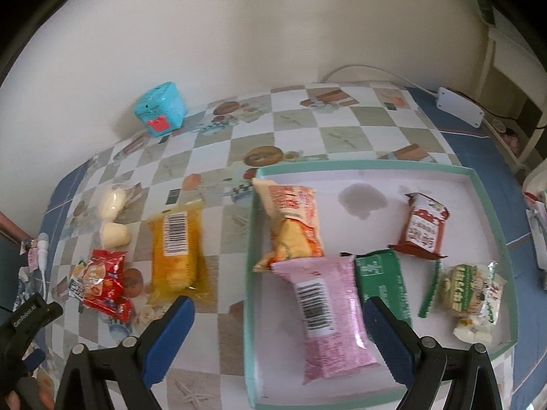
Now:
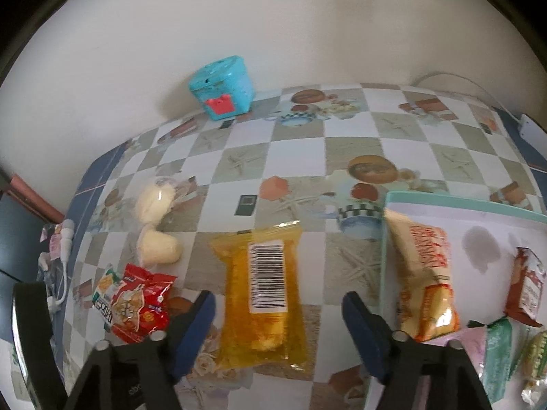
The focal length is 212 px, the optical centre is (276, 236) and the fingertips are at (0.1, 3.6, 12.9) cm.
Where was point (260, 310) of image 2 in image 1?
[170, 253]
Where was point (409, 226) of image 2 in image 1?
[268, 186]
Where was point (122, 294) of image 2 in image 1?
[90, 268]
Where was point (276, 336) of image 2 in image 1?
[180, 270]
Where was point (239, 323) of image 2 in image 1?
[158, 264]
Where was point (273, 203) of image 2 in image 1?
[190, 192]
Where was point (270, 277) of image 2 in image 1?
[177, 233]
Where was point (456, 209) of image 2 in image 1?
[328, 171]
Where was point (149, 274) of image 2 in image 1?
[109, 253]
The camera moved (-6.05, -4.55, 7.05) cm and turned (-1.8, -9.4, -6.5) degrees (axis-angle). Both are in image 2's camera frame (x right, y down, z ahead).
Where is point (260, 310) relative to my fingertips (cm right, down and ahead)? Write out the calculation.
In image 1: (170, 253)
Lens distortion: small
Without the rotation = (170, 253) rotated by (1.8, 9.4, 6.5) degrees = (210, 236)
Disparity in y = 236 − 310 = -74 px
Pixels from centre = 236 − 236 = 0 px
Depth = (focal length × move down − pixels from centre × move ahead) / disparity = (212 × (-4.55) − 0 × 7.05) / (-74) = (-964.6 − 0) / (-74) = -964.6 / (-74) = 13.0 cm
Right of the camera ≈ -1.1 cm
Down from the camera ≈ 4.7 cm
Offset = (right, down, depth) − fingertips = (-1.1, 4.7, 13.0) − (0.1, 3.6, 12.9) = (-1.2, 1.1, 0.1) cm
Between the fingers? maybe
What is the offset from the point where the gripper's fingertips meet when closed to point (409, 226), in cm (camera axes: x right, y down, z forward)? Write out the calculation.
In image 1: (268, 186)
Lens distortion: too large to triangulate
Depth ≈ 12.3 cm
Right of the camera ≈ 9.0 cm
Down from the camera ≈ -0.7 cm
Offset = (right, down, depth) − fingertips = (9.0, -0.7, 12.3) − (0.1, 3.6, 12.9) = (8.9, -4.3, -0.6) cm
Between the fingers? no
